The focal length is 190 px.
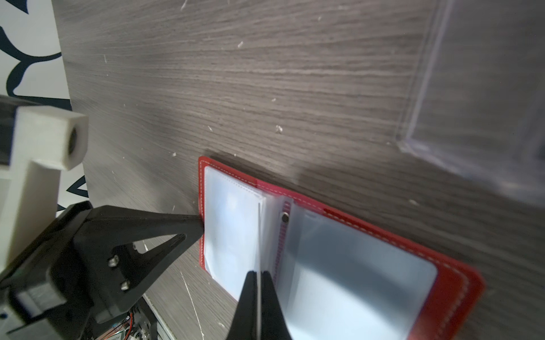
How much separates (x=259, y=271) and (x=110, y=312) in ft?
0.380

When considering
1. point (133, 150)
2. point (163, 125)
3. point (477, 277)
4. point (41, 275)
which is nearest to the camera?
point (477, 277)

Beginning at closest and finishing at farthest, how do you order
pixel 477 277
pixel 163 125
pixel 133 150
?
pixel 477 277 → pixel 163 125 → pixel 133 150

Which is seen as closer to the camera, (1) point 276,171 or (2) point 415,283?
(2) point 415,283

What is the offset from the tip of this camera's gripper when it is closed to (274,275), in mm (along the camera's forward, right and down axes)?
(27, 9, 12)

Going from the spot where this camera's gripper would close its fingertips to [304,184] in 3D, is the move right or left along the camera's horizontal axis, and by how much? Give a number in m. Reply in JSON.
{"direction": "right", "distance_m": 0.024}

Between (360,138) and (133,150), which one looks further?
(133,150)

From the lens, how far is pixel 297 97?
9.6 centimetres

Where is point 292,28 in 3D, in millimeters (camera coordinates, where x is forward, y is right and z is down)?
(92, 15, -64)

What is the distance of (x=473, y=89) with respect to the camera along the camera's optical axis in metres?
0.060

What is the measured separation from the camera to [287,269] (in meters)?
0.116

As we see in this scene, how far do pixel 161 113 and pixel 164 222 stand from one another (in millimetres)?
97

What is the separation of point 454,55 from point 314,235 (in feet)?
0.284

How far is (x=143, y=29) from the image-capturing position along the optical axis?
0.172 metres

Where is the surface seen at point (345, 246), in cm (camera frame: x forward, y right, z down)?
(9.3, 4.1, 3.4)

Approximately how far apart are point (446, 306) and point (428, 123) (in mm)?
66

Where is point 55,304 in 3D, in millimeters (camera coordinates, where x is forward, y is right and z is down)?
(99, -108, 65)

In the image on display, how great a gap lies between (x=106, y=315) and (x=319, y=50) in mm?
205

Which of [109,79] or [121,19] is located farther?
[109,79]

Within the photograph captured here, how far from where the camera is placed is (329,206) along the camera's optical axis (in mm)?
97

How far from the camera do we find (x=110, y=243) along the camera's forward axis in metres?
0.124

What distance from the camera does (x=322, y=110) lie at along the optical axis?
90 millimetres

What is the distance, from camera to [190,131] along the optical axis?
15.7 centimetres

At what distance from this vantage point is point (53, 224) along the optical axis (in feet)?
0.425

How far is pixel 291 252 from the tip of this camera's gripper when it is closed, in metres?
0.027

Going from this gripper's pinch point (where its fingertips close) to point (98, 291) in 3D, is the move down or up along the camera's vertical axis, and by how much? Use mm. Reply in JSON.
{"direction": "down", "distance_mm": 25}

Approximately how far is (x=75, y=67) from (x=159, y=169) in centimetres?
31.3
